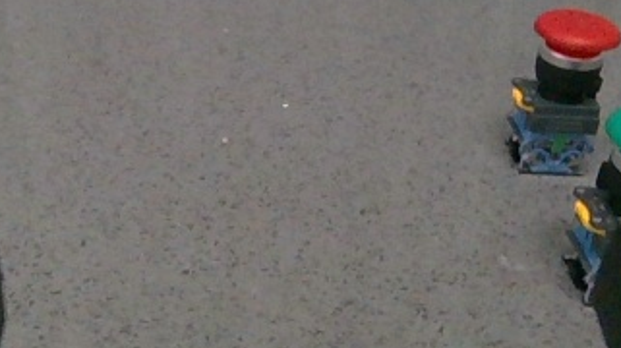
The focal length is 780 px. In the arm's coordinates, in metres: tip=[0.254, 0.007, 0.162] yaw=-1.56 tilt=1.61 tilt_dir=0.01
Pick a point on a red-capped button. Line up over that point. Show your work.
Red-capped button: at (567, 86)
Spot straight below the gripper: below the image
Gap right in the image ≈ 0.159 m
Gap up in the image ≈ 0.240 m
Image right, in the arm's axes = (cos(yaw), sin(yaw)) = (cos(-1.56), sin(-1.56)) = (0.011, -1.000)
Image up, in the arm's axes = (-sin(yaw), cos(yaw)) = (1.000, 0.011)
Move = gap right × image right + gap up × image up = 0.159 × (0.011, -1.000) + 0.240 × (1.000, 0.011) = (0.242, -0.156) m
New position = tip + move = (0.254, 0.007) + (0.242, -0.156) = (0.496, -0.149) m
Distance to move = √(0.242² + (-0.156)²) = 0.288 m
Lined up before the move (within 0.02 m)? 0.288 ≥ 0.02, so no
